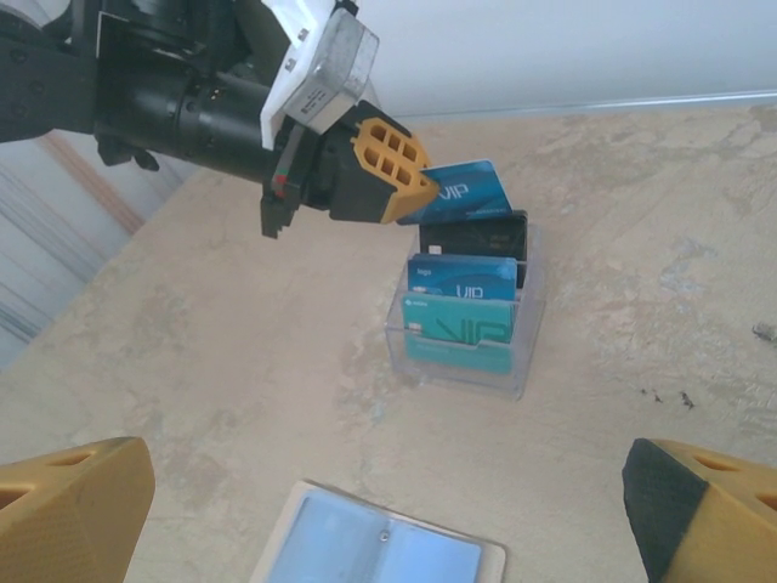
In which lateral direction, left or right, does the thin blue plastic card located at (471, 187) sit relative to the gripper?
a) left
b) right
b)
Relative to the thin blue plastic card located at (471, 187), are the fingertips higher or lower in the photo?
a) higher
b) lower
b)
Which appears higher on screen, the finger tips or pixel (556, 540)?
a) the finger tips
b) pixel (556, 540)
a)
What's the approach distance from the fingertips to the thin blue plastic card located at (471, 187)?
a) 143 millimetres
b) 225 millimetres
b)
